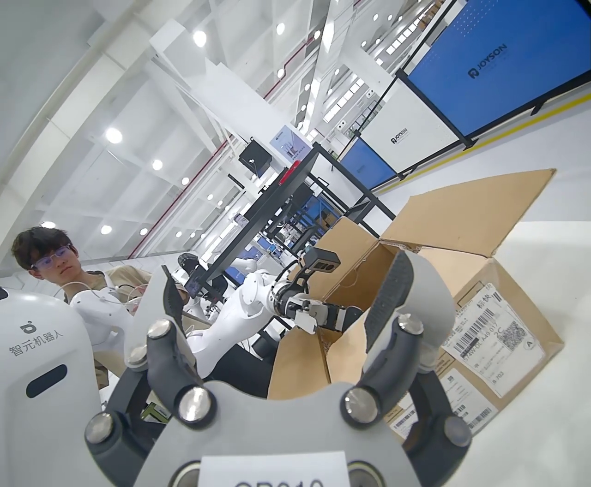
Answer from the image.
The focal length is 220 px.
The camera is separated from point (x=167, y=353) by 0.2 feet.
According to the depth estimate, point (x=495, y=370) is 0.8 feet from the camera.
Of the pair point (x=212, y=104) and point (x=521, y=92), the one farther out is point (x=212, y=104).
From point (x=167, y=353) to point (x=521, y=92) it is 9.7 feet.
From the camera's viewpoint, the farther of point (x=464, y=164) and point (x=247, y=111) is point (x=247, y=111).
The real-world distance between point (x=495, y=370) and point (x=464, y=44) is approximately 9.1 feet.
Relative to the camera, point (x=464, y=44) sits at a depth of 5.8 feet.
